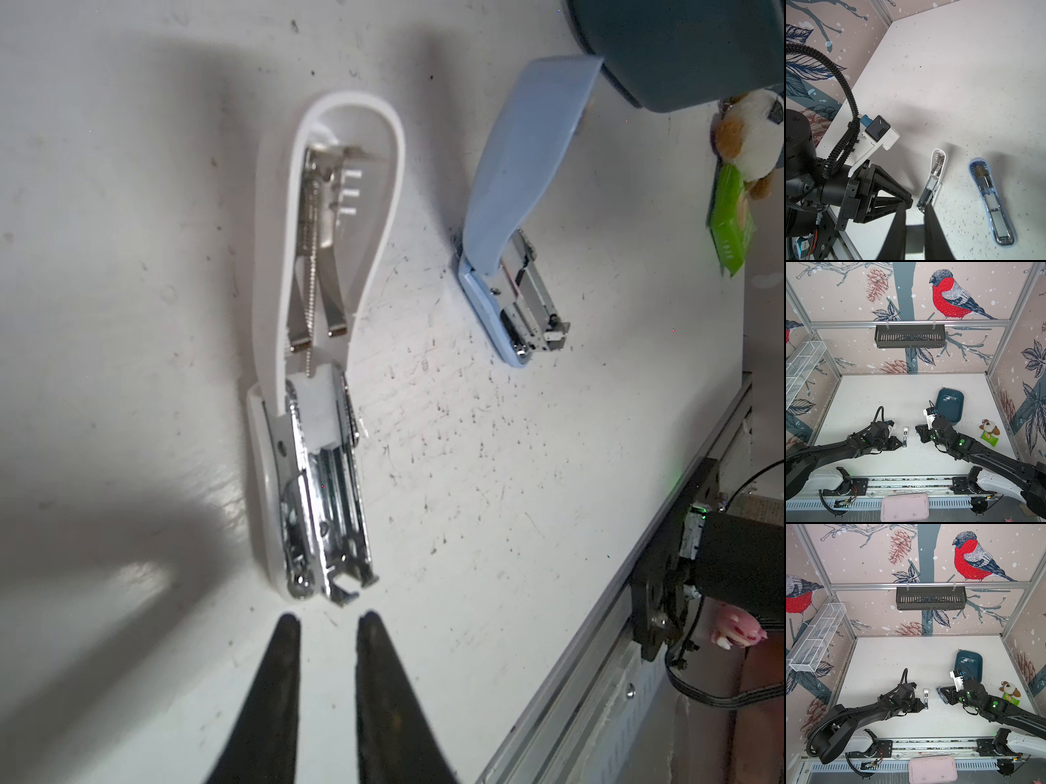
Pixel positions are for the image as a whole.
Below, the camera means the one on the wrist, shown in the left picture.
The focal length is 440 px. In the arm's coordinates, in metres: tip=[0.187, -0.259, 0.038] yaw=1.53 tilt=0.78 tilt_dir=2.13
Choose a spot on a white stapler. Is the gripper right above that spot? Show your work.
White stapler: pixel (316, 407)
Where the gripper would land: (254, 585)
Gap right in the image ≈ 0.006 m
Gap up in the image ≈ 0.045 m
Image right, in the arm's axes = (cos(yaw), sin(yaw)) = (cos(1.53), sin(1.53)) = (0.041, 0.999)
Image up, in the arm's axes = (-sin(yaw), cos(yaw)) = (-0.999, 0.041)
Move = gap right · image right + gap up · image up = 0.006 · (0.041, 0.999) + 0.045 · (-0.999, 0.041) = (-0.045, 0.008) m
Goal = tip + move = (0.187, -0.259) + (-0.045, 0.008) = (0.142, -0.251) m
Distance to move = √((-0.045)² + 0.008²) = 0.046 m
Lined up (within 0.02 m)? 0.046 ≥ 0.02, so no
